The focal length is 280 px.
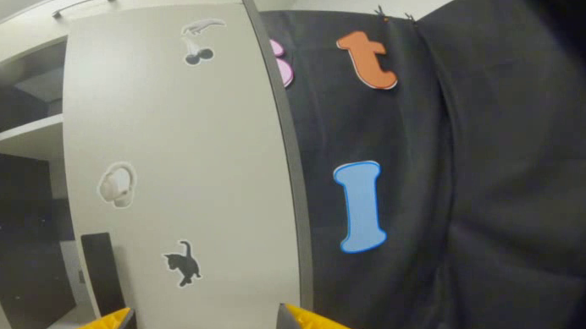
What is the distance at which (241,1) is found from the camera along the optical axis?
366mm

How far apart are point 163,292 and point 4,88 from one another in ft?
1.791

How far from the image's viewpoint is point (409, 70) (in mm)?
929

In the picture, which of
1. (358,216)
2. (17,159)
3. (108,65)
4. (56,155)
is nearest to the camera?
(108,65)

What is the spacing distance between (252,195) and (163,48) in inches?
9.60

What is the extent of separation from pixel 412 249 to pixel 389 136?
1.431 ft

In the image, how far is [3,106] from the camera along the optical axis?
290 millimetres

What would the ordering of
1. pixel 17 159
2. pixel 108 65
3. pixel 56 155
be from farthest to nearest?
pixel 56 155 → pixel 17 159 → pixel 108 65

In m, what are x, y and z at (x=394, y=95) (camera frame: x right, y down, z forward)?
(0.376, -0.280, 0.907)

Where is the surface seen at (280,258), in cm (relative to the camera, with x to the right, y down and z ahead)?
(-1.0, 12.9, 31.6)

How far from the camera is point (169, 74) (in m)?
0.297

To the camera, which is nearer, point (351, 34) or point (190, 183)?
point (190, 183)

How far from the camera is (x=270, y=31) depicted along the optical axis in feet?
2.976

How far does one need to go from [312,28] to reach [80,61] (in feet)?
2.878

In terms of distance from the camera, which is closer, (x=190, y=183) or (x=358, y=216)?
(x=190, y=183)

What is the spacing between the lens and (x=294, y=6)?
2134 millimetres

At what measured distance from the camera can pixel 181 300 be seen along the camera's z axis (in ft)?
0.871

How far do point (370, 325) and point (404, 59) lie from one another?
3.654 feet

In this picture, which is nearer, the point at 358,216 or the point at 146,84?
the point at 146,84

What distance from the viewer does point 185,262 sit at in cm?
27.4

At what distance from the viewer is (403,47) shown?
0.950 m

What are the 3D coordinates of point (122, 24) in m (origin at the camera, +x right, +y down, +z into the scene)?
(-0.208, -0.236, 0.279)

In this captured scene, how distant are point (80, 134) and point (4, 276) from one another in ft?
1.119
